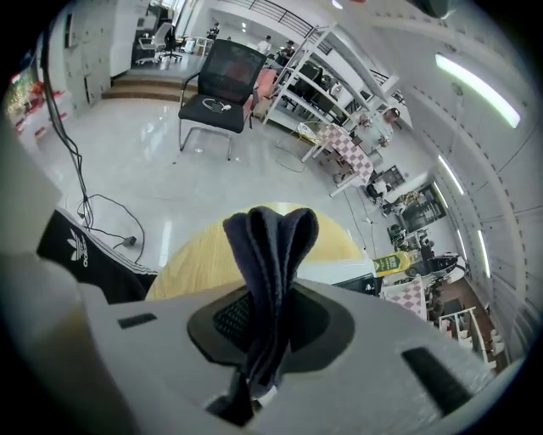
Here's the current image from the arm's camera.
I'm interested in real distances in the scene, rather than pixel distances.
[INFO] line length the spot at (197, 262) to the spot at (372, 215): 375 centimetres.
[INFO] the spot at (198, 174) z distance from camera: 99 centimetres.
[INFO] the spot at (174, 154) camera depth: 93 centimetres.
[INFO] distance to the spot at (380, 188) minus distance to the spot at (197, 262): 283 centimetres.
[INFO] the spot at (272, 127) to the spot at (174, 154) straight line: 175 centimetres.
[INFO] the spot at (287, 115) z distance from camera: 226 centimetres.
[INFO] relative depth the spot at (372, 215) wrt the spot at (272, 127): 75 centimetres.
